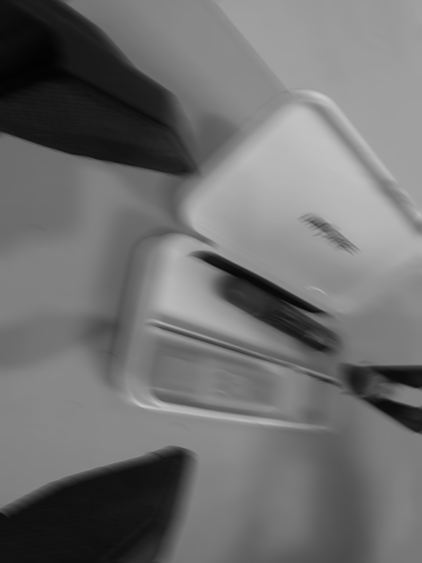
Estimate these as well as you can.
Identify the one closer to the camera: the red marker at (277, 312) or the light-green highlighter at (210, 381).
the light-green highlighter
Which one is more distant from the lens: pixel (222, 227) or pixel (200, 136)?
pixel (200, 136)
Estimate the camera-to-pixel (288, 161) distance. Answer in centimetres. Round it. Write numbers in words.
twenty centimetres
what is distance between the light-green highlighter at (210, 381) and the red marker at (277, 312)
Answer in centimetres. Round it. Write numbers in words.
seven centimetres
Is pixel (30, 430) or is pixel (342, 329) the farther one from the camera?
pixel (342, 329)
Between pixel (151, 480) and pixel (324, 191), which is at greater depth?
pixel (324, 191)
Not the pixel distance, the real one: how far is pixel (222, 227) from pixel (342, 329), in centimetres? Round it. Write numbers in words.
sixteen centimetres
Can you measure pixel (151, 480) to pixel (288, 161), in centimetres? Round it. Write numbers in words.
sixteen centimetres
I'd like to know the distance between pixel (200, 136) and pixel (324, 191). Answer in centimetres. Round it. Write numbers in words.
nine centimetres
